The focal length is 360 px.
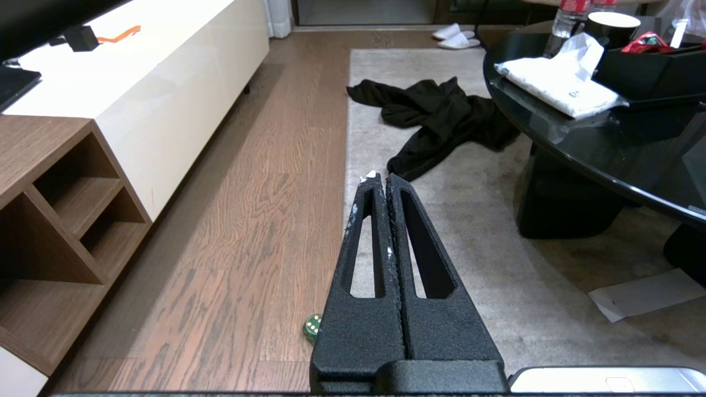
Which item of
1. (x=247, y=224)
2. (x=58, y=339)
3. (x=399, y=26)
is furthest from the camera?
(x=399, y=26)

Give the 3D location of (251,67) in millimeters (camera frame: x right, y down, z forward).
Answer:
(-421, -560, 1480)

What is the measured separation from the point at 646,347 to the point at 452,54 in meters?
1.633

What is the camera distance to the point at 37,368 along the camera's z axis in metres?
0.589

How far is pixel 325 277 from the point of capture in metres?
0.880

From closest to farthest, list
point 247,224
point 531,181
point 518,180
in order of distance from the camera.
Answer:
point 531,181 → point 247,224 → point 518,180

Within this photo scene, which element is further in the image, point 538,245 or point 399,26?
point 399,26

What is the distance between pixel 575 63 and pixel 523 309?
1.711ft

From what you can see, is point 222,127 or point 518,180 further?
point 222,127

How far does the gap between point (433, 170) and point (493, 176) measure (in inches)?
7.51

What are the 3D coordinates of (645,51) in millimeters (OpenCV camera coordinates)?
(526, -273, 639)

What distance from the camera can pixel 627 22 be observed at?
0.675 meters

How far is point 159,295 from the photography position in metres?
0.867

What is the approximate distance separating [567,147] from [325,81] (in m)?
1.350

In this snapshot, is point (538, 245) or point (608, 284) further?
point (538, 245)

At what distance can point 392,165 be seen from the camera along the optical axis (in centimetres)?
114.0

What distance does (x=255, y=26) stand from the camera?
4.855ft

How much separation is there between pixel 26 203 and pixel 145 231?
293mm

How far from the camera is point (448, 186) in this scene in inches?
44.46

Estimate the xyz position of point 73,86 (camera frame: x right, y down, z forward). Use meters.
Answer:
(-0.586, -0.244, 0.746)

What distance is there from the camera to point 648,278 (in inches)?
33.72

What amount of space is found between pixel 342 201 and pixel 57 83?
2.389 feet

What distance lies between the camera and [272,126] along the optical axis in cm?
143.1
